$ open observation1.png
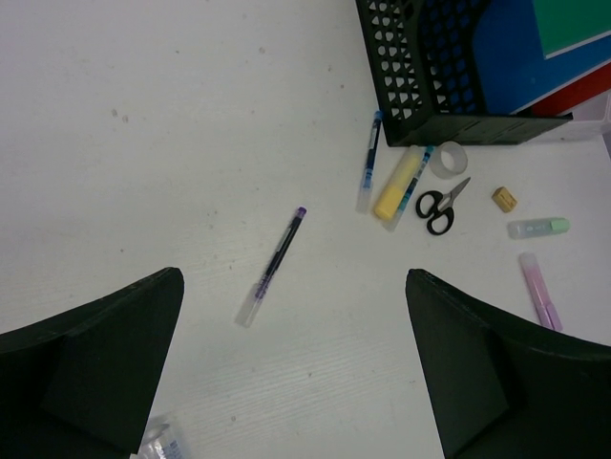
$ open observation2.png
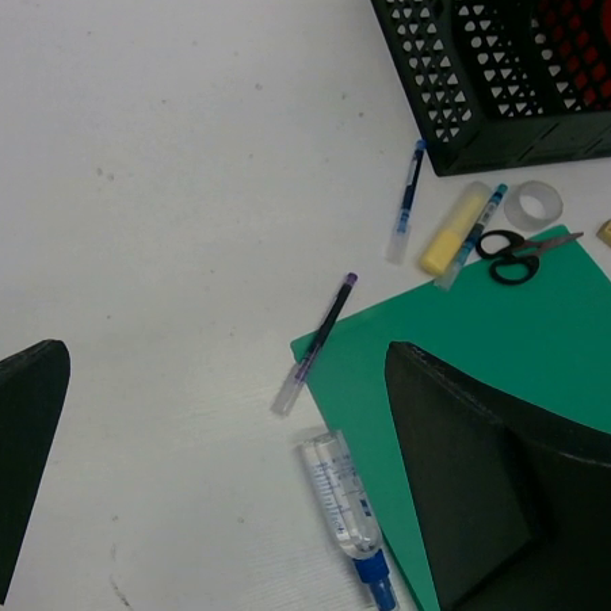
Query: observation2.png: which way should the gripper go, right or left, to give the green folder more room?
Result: left
